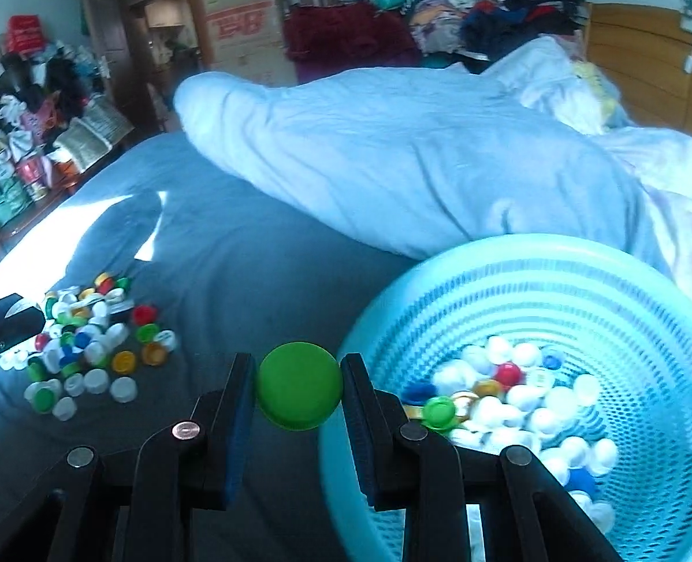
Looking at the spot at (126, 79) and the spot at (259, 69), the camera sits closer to the spot at (259, 69).
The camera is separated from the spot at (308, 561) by 216 mm.
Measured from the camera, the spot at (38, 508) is 39 mm away.
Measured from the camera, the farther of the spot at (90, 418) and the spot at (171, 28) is the spot at (171, 28).
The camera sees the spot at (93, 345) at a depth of 357 mm.
